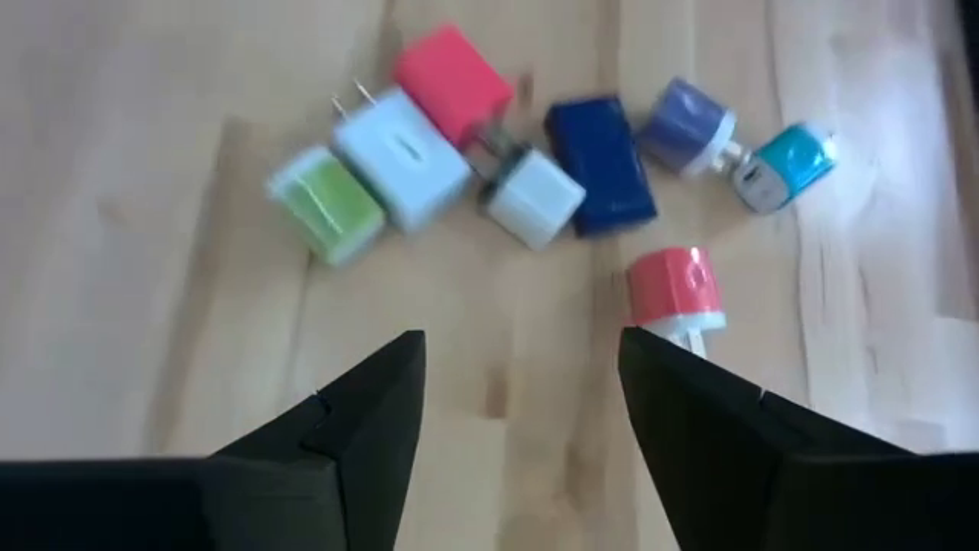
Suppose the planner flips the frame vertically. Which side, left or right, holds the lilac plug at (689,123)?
Right
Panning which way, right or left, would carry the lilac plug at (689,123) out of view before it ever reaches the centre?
Left
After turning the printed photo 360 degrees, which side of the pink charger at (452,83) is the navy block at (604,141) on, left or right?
Right
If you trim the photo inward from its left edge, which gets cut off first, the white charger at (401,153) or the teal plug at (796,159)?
The white charger
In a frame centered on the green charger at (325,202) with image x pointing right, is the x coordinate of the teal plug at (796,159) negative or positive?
Positive
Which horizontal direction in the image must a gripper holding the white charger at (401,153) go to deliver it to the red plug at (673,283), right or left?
Right
